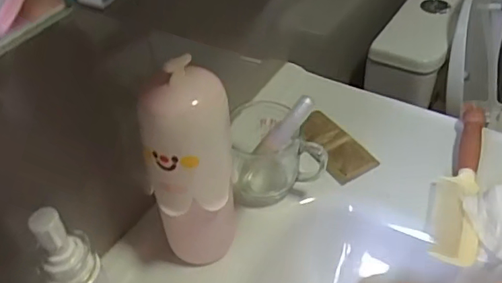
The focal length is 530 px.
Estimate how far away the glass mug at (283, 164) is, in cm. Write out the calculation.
Edge pixels: (264, 100), (264, 206)
Physical size ≈ 11.4 cm
Apparent size = 206 − 100 = 106 px
Depth = focal length × physical size / apparent size = 530 × 11.4 / 106 = 57.0 cm
